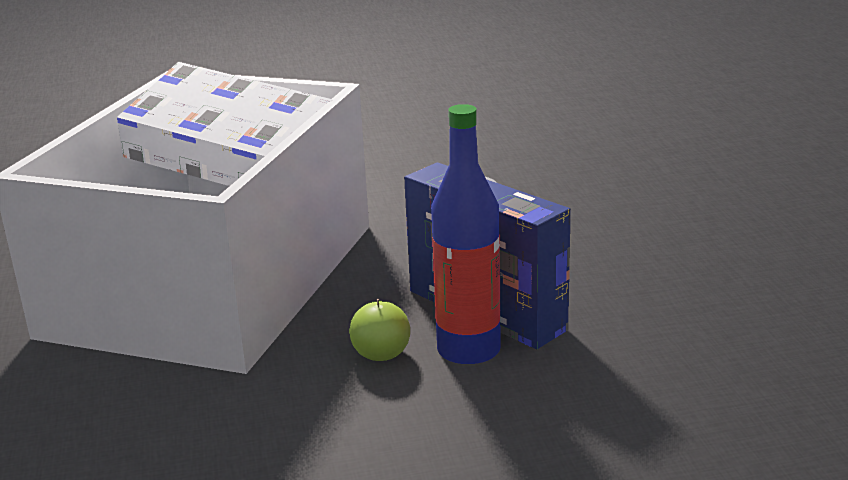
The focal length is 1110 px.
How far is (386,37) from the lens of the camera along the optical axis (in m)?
2.50

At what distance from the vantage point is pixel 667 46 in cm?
235.5

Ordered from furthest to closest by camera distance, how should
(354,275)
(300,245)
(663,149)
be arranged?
(663,149), (354,275), (300,245)

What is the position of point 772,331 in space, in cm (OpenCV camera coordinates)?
(41.8, 11.0, 133.2)

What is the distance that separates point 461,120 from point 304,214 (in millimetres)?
307

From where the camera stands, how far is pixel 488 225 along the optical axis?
1225mm

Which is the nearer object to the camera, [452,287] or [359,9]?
[452,287]

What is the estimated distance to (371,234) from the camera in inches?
63.41

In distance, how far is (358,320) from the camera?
1.28m

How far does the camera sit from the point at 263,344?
1.33 m

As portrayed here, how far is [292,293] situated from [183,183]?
37.2cm

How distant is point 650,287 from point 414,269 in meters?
0.31

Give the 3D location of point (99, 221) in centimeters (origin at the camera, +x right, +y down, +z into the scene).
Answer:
(-37.0, -2.1, 126.5)

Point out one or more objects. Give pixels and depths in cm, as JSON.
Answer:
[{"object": "bottle", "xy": [466, 250], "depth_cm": 122.8}]

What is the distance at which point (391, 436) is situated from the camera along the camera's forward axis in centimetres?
117.8

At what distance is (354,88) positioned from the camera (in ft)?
4.98

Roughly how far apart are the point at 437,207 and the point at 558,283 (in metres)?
0.18
